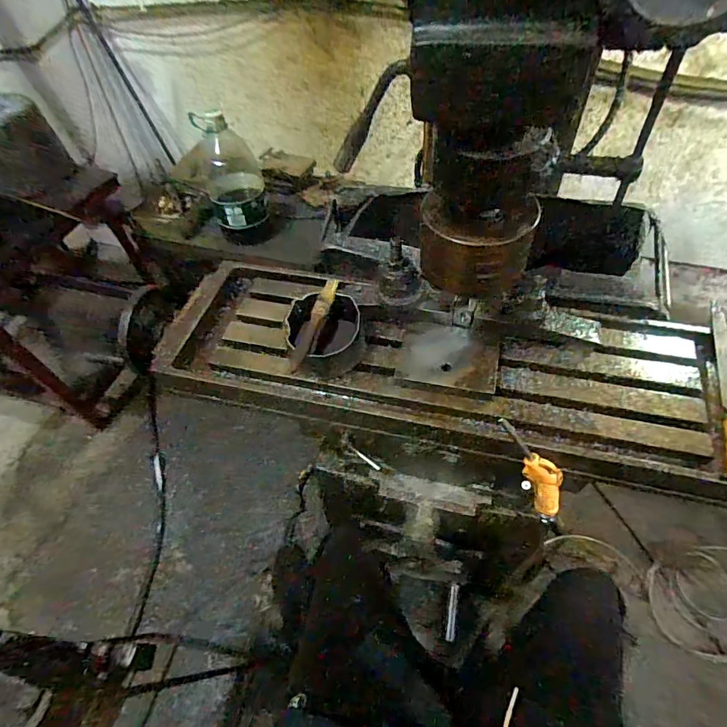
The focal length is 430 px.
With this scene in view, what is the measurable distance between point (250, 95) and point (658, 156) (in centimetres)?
143.6

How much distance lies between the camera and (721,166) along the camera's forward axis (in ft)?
4.431

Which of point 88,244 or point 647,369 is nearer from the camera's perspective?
point 647,369

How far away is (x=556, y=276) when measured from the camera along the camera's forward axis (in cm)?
62.6

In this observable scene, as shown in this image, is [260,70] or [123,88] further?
[123,88]

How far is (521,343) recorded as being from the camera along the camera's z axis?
578 mm

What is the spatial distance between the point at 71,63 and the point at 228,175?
0.837 metres

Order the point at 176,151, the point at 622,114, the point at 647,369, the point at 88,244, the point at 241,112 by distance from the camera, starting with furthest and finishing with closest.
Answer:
the point at 176,151 → the point at 241,112 → the point at 88,244 → the point at 622,114 → the point at 647,369

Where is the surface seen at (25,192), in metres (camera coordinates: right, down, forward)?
(-0.956, -0.478, 1.302)

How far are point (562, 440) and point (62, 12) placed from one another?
6.918 feet

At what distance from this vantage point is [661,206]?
1470mm

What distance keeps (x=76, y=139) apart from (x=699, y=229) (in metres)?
2.354

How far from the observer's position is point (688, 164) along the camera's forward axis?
1.370m

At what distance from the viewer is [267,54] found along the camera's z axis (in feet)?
5.130

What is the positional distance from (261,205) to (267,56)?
56.1 cm

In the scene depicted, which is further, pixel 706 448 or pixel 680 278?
pixel 680 278

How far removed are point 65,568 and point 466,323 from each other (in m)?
1.454

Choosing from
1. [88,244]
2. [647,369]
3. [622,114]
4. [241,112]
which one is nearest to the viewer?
[647,369]

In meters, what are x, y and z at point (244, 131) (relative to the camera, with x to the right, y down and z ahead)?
(-0.466, -0.908, 1.799)

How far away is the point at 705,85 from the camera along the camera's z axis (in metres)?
1.233

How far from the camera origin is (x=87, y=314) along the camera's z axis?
1667 millimetres

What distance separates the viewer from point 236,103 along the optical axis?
1.730 metres

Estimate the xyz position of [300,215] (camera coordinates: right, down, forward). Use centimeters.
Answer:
(-21.2, -50.0, 153.3)
